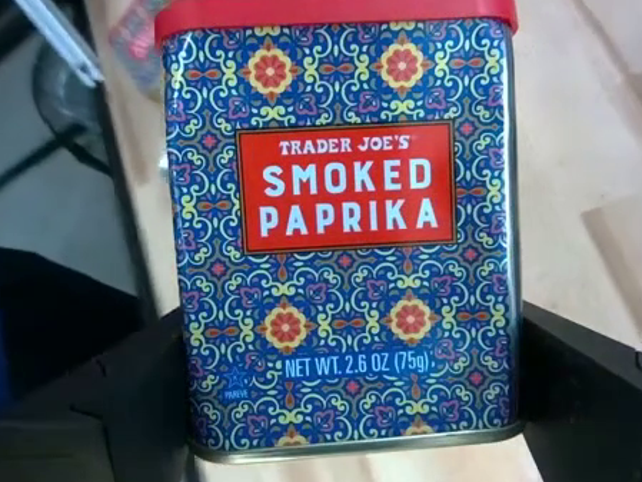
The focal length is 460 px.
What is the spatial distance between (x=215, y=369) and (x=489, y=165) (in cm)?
5.8

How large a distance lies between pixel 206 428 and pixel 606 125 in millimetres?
289

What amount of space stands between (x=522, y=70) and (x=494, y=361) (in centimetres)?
27.0

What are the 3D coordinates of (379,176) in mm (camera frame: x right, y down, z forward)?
(10, -11, 79)

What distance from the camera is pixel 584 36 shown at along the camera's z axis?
284 mm

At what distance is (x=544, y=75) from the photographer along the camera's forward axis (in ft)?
0.956

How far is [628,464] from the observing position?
0.217ft

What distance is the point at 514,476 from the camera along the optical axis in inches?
10.78

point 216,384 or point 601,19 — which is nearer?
point 216,384

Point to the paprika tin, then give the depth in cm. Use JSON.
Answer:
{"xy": [342, 223], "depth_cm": 7.9}

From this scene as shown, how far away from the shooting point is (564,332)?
0.285 ft

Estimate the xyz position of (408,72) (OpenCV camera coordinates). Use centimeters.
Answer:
(1.4, -2.8, 7.7)

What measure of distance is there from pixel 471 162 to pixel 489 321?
28mm

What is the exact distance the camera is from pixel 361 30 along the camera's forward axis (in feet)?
0.249

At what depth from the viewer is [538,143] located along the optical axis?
289mm

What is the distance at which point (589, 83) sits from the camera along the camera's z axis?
0.280 meters

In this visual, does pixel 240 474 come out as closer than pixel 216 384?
No

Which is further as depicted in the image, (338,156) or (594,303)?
(594,303)
